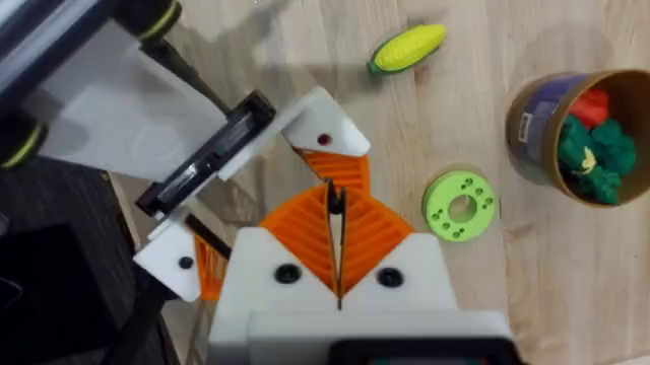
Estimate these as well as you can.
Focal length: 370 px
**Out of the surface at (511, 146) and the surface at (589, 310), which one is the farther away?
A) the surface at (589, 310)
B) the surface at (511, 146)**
A)

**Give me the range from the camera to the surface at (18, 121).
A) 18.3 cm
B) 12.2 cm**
B)

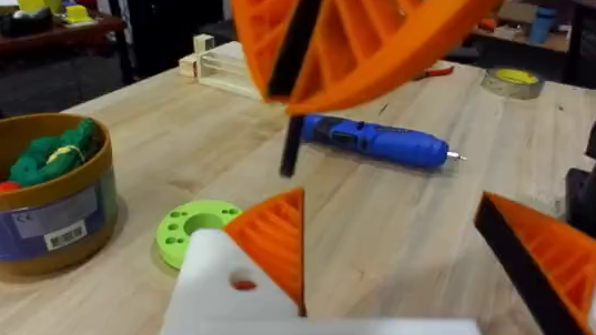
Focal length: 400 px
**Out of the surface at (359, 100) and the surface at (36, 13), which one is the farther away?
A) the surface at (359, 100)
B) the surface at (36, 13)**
B)

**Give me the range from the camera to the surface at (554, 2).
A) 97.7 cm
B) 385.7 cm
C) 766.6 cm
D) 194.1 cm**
D)

